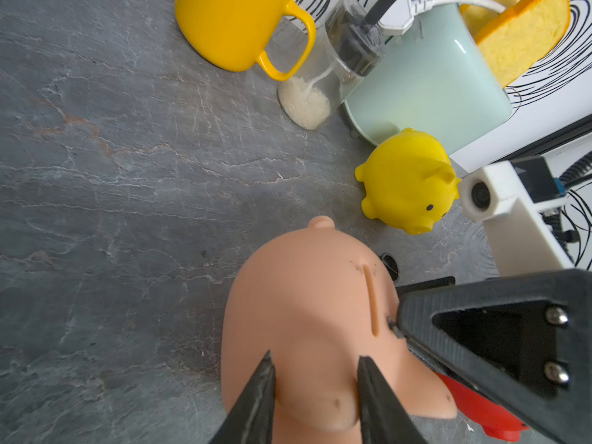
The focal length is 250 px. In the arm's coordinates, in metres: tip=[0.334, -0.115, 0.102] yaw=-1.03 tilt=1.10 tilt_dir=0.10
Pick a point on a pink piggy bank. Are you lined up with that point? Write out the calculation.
Pink piggy bank: pixel (308, 307)
Where the gripper would land if lowered vertically: (315, 365)
Offset right in the image ≈ 0.000 m
Offset up in the image ≈ 0.021 m
Image right, in the arm's axes = (cos(yaw), sin(yaw)) = (cos(-1.03), sin(-1.03)) = (0.515, -0.857)
Image up, in the arm's axes = (-sin(yaw), cos(yaw)) = (0.857, 0.515)
Move = offset right · image right + offset up · image up = 0.000 · (0.515, -0.857) + 0.021 · (0.857, 0.515) = (0.018, 0.011) m
New position = tip + move = (0.334, -0.115) + (0.018, 0.011) = (0.352, -0.104) m
Distance to move = √(0.018² + 0.011²) = 0.021 m
Lined up (within 0.02 m)? 0.021 ≥ 0.02, so no
